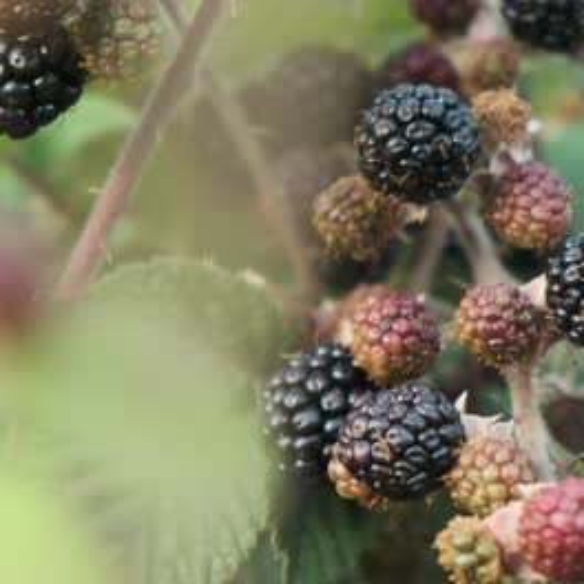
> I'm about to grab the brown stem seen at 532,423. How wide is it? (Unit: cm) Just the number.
0.4
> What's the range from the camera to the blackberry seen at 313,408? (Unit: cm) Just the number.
33.2
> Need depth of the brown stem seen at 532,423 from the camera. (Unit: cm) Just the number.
32.4
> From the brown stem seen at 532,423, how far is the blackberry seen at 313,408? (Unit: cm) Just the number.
3.0
